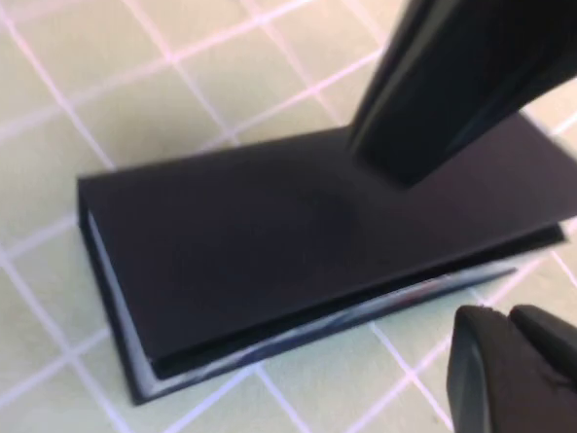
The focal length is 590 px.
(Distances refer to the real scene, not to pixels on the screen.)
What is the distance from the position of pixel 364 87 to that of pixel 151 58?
101 mm

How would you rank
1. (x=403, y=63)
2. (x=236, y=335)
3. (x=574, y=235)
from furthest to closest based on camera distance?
(x=574, y=235) → (x=236, y=335) → (x=403, y=63)

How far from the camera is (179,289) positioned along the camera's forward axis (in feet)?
0.570

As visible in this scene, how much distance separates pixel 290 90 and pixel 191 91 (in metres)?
0.046

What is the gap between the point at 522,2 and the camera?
0.451 feet

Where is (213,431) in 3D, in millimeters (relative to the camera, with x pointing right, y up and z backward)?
(-26, -74, -202)

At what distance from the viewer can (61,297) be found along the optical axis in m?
0.206

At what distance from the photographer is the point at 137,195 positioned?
0.184 m

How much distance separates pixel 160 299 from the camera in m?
0.171

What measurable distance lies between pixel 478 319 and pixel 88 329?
145 mm

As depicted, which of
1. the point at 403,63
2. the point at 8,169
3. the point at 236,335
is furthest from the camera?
the point at 8,169

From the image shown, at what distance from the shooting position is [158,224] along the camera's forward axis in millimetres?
181

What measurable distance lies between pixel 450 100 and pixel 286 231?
0.067m

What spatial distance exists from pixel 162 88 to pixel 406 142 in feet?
0.420

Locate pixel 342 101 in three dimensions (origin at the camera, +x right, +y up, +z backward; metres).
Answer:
(0.026, 0.054, -0.278)

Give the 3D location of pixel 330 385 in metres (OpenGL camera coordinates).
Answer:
(0.016, -0.063, -0.219)

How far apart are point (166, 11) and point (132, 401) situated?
0.556 feet

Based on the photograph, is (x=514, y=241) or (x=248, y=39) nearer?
(x=514, y=241)

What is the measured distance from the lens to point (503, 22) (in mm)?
140

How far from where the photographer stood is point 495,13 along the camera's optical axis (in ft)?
0.458

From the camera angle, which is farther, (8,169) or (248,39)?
(248,39)

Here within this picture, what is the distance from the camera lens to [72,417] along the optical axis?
7.57 inches
